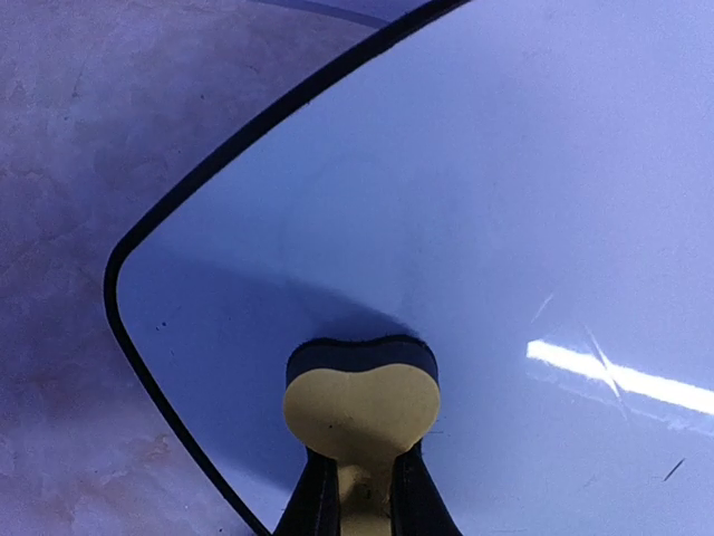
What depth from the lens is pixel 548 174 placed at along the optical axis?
92 mm

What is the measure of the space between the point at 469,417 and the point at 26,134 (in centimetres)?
23.1

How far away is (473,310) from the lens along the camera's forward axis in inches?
4.02

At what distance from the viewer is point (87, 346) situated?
137 mm

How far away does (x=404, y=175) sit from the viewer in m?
0.098

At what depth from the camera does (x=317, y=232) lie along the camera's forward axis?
0.103m

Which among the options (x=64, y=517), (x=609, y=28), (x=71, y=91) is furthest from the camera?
(x=71, y=91)

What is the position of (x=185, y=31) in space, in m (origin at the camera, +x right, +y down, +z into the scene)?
(-0.107, -0.148, 0.199)

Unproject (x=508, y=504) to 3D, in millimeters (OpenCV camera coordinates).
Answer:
(49, 76, 106)

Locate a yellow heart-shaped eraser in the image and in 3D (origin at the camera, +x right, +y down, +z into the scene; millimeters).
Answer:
(359, 408), at (0, 30, 83)

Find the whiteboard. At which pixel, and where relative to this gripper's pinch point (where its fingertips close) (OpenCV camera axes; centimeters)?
(502, 201), offset (3.6, -6.8, 0.2)

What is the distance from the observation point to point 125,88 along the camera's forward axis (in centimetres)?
17.3

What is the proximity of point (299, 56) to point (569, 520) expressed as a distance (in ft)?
0.932

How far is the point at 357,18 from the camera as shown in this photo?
27.5 centimetres

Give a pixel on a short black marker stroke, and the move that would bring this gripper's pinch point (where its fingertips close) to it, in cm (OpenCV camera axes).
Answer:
[674,469], offset (10.6, 1.8, -0.3)

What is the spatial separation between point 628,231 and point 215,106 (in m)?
0.202

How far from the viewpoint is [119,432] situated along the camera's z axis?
0.134 meters

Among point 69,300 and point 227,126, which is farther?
point 227,126

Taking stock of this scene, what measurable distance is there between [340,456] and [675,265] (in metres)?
0.103

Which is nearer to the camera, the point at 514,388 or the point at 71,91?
the point at 514,388
